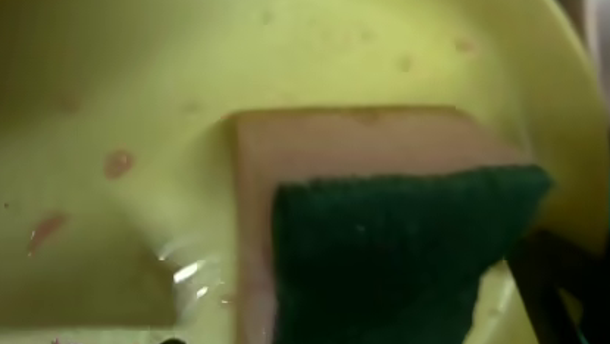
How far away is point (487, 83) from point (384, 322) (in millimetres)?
55

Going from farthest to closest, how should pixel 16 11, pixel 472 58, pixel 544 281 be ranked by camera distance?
1. pixel 544 281
2. pixel 472 58
3. pixel 16 11

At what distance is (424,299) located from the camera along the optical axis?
0.082m

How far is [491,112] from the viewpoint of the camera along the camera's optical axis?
10.4 centimetres

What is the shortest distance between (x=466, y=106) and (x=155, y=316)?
3.20 inches

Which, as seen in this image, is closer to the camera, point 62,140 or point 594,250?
point 62,140

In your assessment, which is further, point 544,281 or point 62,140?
point 544,281

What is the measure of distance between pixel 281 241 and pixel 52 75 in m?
0.044

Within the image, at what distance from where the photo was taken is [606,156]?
3.83 inches

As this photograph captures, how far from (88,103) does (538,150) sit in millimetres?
93

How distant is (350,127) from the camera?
3.58 inches

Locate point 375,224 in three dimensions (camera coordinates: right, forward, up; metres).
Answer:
(0.011, 0.072, -0.008)

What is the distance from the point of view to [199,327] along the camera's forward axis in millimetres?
109

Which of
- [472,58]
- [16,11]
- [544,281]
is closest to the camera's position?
[16,11]

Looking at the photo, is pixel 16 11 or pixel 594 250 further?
pixel 594 250

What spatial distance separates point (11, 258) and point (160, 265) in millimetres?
25

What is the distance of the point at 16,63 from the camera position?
7.7 centimetres

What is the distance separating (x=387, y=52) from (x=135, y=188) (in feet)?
0.178

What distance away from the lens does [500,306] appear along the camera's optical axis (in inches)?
5.43

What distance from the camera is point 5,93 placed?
7.9 centimetres

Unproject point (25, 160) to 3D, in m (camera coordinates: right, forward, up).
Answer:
(-0.045, 0.083, 0.002)

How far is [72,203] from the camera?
3.50 inches

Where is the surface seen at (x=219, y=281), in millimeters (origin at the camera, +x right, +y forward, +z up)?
(-18, 106, -24)
